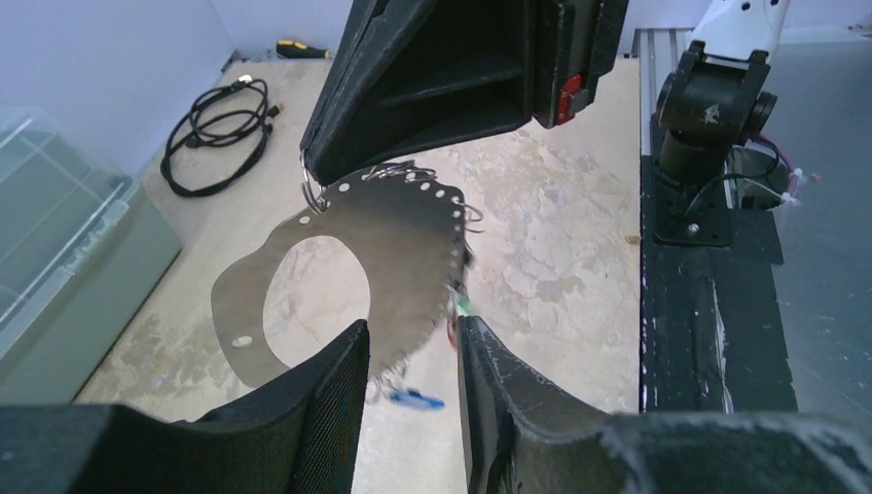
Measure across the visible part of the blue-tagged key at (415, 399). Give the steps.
Actual span ≈ 5.0 cm
Endpoints: (391, 393), (443, 406)
Span in the image = √((443 − 391)² + (406 − 393)²) = 54 px
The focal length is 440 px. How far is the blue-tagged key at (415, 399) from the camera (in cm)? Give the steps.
Distance = focal length × actual span ÷ span in the image = 440 × 5.0 ÷ 54 = 40.7 cm
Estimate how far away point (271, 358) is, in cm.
44.9
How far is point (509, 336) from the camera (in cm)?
42.1
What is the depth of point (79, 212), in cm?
42.6
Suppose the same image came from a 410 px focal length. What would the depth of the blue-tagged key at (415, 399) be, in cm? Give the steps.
Distance = focal length × actual span ÷ span in the image = 410 × 5.0 ÷ 54 = 38.0 cm
